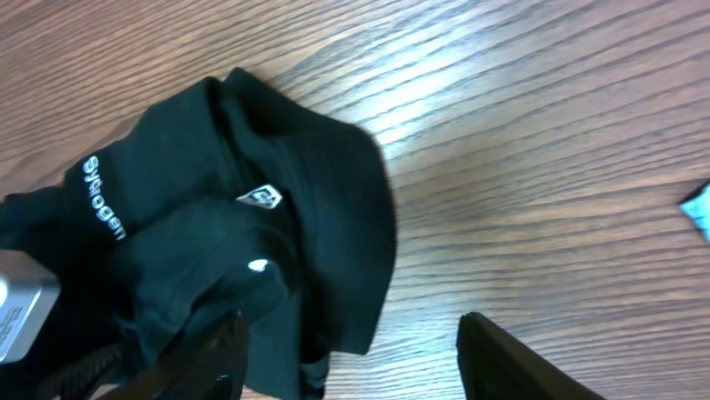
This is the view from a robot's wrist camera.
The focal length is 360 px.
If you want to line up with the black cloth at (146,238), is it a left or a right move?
left
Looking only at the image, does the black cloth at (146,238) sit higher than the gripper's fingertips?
yes
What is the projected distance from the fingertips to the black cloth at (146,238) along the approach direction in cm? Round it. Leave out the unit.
12
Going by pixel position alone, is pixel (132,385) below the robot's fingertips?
yes
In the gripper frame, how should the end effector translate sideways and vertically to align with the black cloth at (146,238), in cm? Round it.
13 left; 4 down
